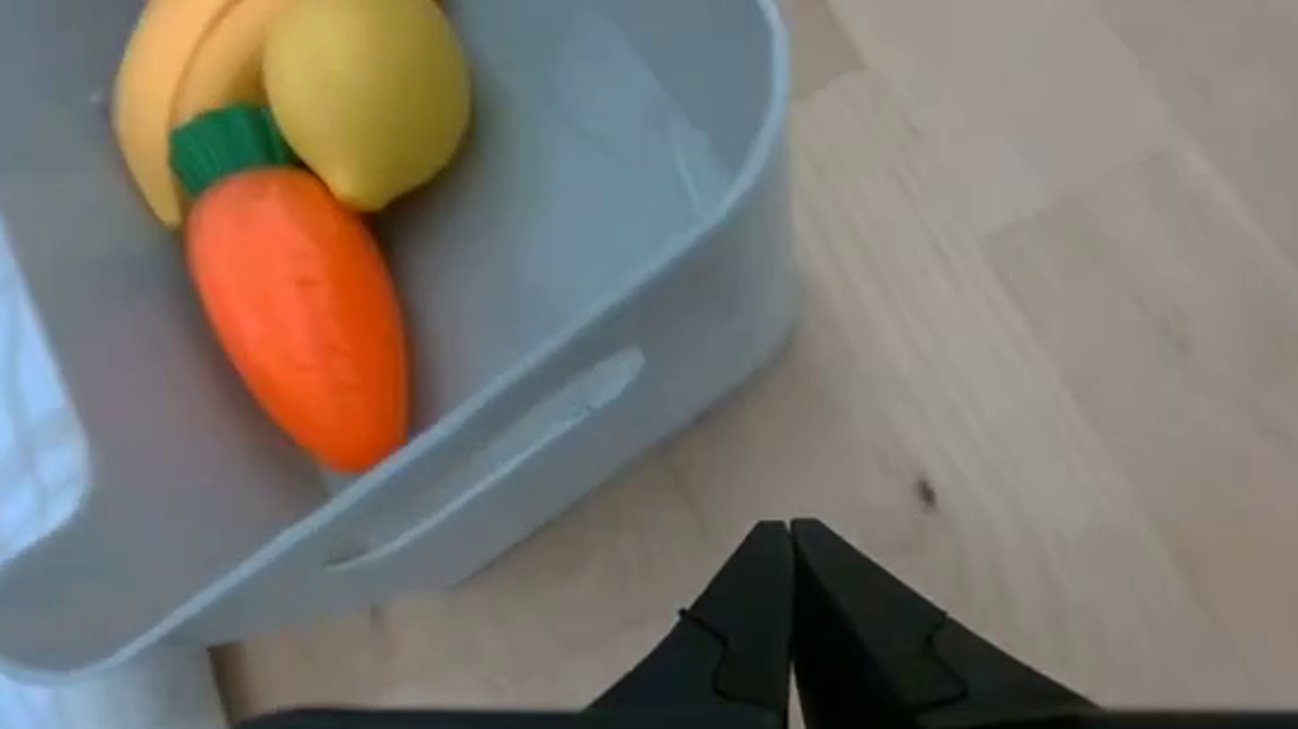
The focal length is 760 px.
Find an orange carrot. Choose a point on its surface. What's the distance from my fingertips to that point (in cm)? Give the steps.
Where the fingertips would meet: pixel (785, 551), depth ≈ 10.9 cm
Orange carrot: pixel (282, 254), depth ≈ 15.9 cm
Ahead = object depth - fingertip depth = 15.9 - 10.9 = 5.0 cm
Right of the fingertips ≈ -10.1 cm
Down from the fingertips ≈ -5.4 cm
Distance = √(ahead² + right² + down²) = √(5.0² + (-10.1)² + (-5.4)²) = 12.5 cm
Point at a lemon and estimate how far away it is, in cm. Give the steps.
Position in the image: (366, 66)
Edges: (270, 103), (469, 103)
Apparent span = 469 - 270 = 199 px
Real span ≈ 4.2 cm
Depth = focal length · real span / apparent span = 760 · 4.2 / 199 = 16.0 cm
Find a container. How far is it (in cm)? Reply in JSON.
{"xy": [591, 251], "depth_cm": 17.4}
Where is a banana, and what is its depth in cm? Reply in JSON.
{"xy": [158, 69], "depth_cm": 16.9}
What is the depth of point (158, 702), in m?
0.16
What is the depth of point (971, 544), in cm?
14.7
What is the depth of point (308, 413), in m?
0.16
